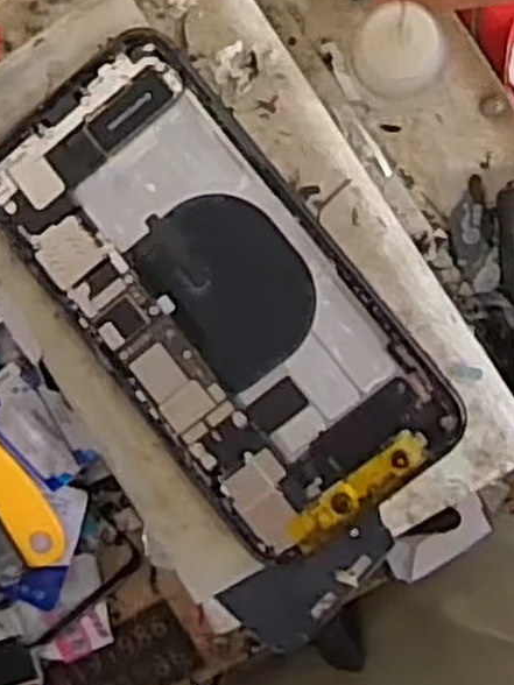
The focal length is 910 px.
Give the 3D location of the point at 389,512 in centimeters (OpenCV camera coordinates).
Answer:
(4.6, 5.8, 32.4)

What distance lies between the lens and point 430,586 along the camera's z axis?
42.5 cm

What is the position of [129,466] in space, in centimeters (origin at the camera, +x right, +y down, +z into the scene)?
(-3.9, 3.7, 27.9)

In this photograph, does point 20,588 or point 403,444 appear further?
point 20,588

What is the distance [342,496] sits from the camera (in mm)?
265

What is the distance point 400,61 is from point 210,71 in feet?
0.22

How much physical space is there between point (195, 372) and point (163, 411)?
0.049 feet

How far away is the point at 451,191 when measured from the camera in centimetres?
37.9

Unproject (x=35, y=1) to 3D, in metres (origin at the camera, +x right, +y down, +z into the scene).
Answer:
(-0.079, -0.122, 0.312)

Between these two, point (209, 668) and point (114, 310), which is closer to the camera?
point (114, 310)

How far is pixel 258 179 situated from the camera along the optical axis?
0.842 feet

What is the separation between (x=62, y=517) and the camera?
39.9cm

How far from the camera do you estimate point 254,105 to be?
308 millimetres

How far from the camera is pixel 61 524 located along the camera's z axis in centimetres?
39.9

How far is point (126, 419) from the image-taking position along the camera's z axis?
0.907 feet

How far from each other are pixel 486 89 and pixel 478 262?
7.2 cm

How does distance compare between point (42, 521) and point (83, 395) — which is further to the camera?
point (42, 521)

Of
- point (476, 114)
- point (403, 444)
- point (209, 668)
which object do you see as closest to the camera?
point (403, 444)

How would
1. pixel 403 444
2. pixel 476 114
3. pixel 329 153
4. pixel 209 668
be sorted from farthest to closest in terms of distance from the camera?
1. pixel 209 668
2. pixel 476 114
3. pixel 329 153
4. pixel 403 444

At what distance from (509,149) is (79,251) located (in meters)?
0.20

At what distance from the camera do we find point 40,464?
389mm

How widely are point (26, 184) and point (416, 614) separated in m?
0.26

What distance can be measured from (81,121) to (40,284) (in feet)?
0.16
